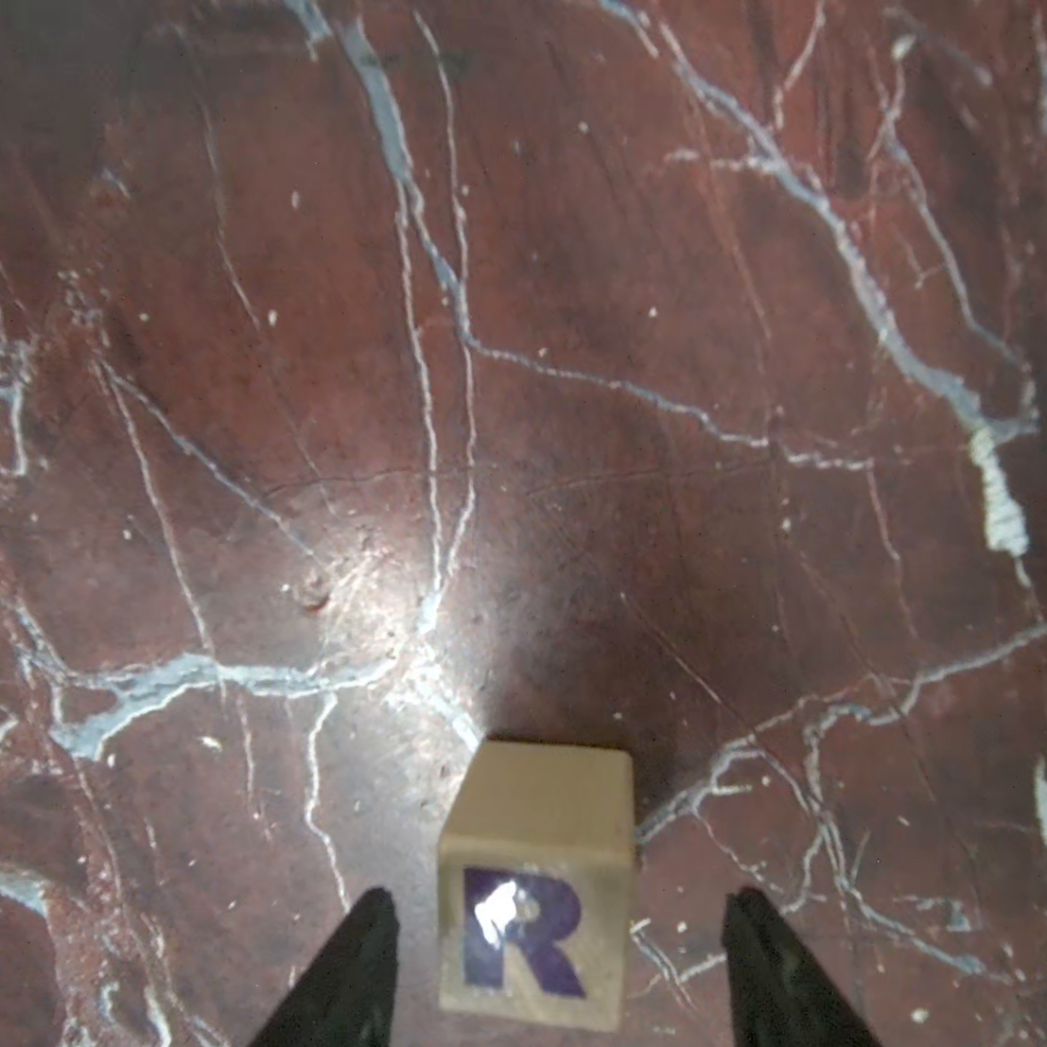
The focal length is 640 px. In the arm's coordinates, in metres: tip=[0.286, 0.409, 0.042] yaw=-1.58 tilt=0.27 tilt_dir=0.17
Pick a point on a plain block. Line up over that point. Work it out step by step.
Plain block: pixel (538, 837)
Going straight down, the gripper lands at: (562, 922)
Gap right in the image ≈ -0.003 m
Gap up in the image ≈ 0.012 m
Image right, in the arm's axes = (cos(yaw), sin(yaw)) = (cos(-1.58), sin(-1.58)) = (-0.009, -1.000)
Image up, in the arm's axes = (-sin(yaw), cos(yaw)) = (1.000, -0.009)
Move = gap right · image right + gap up · image up = -0.003 · (-0.009, -1.000) + 0.012 · (1.000, -0.009) = (0.012, 0.003) m
New position = tip + move = (0.286, 0.409) + (0.012, 0.003) = (0.298, 0.412) m
Distance to move = √(0.012² + 0.003²) = 0.012 m
Lined up before the move (within 0.02 m)? 0.012 < 0.02, so yes
